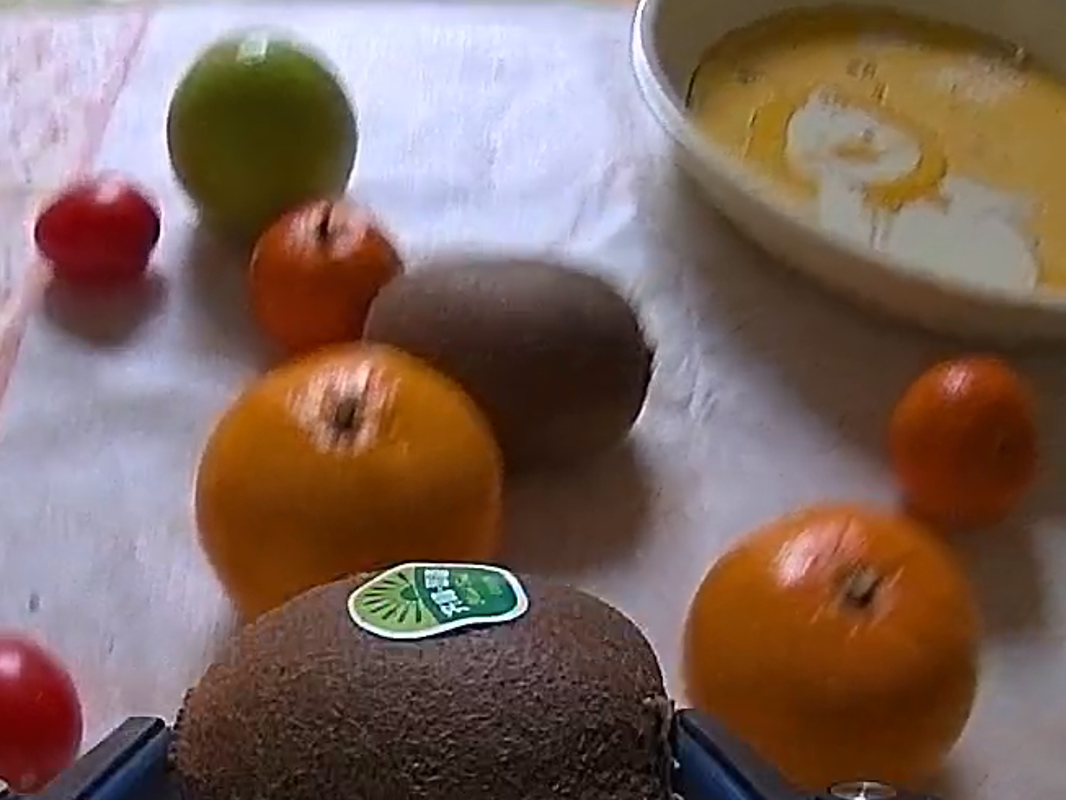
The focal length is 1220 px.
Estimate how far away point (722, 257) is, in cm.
32.7
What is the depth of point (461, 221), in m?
0.338
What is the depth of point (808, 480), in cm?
27.8
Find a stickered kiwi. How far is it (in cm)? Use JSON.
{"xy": [425, 771], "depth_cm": 12.3}
